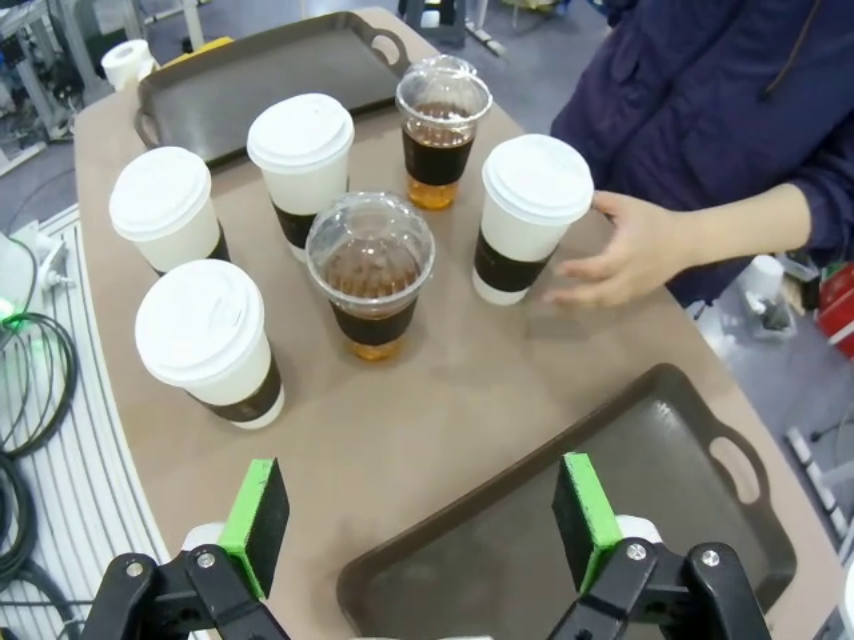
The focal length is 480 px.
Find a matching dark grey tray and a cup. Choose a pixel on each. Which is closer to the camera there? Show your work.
Matching dark grey tray: at (482, 570), depth ≈ 37.5 cm
Cup: at (371, 247), depth ≈ 30.3 cm
Comparison: 30.3 < 37.5
Closer to the camera: cup
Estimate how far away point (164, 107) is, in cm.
59.5
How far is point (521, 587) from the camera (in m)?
0.370
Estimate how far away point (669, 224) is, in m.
0.397
